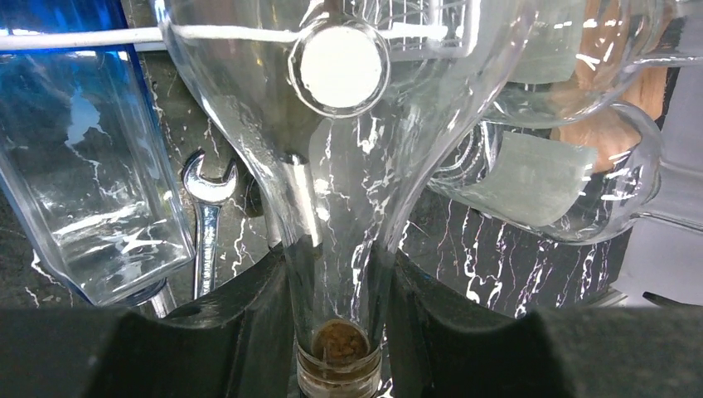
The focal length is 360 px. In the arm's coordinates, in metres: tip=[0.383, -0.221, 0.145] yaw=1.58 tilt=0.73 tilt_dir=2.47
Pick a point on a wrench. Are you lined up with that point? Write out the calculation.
Wrench: at (210, 192)
Where the gripper would land if lowered vertically: (254, 176)
Offset right in the image: about -0.030 m
Offset up in the image: about -0.007 m
Image right, in the arm's axes = (cos(yaw), sin(yaw)) = (cos(1.58), sin(1.58)) = (-0.009, 1.000)
Image up, in the arm's axes = (-sin(yaw), cos(yaw)) = (-1.000, -0.009)
Move = offset right * image right + offset up * image up = -0.030 * (-0.009, 1.000) + (-0.007) * (-1.000, -0.009) = (0.007, -0.030) m
Target = tip + move = (0.383, -0.221) + (0.007, -0.030) = (0.390, -0.251) m
Distance to move = sqrt(0.007^2 + (-0.030)^2) = 0.031 m
Lined up (within 0.02 m)? 0.031 >= 0.02, so no
